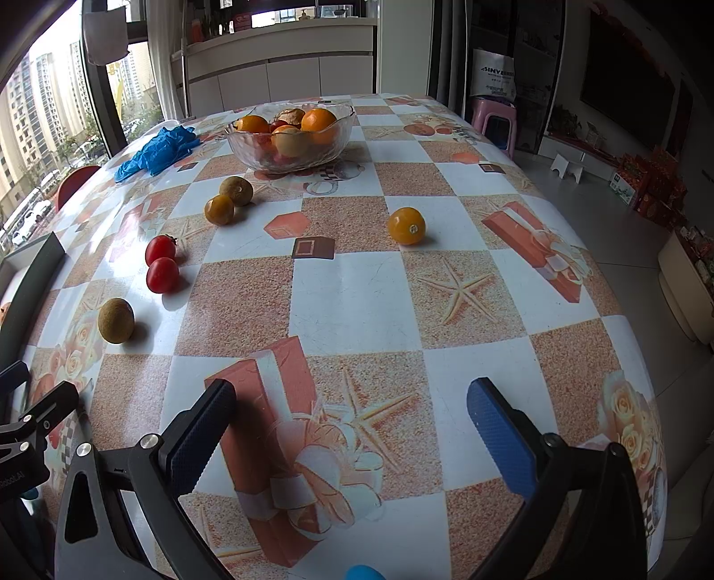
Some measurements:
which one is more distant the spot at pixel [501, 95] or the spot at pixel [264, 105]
spot at pixel [501, 95]
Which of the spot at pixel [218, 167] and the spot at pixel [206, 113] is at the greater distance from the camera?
spot at pixel [206, 113]
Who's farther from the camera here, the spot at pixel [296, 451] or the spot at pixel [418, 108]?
spot at pixel [418, 108]
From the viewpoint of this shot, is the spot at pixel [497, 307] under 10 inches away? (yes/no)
Yes
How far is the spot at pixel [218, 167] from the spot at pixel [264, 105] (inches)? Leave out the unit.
12.7
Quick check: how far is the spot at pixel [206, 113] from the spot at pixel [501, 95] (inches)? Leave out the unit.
67.1
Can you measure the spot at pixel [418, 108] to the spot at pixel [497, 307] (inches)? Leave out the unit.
16.5
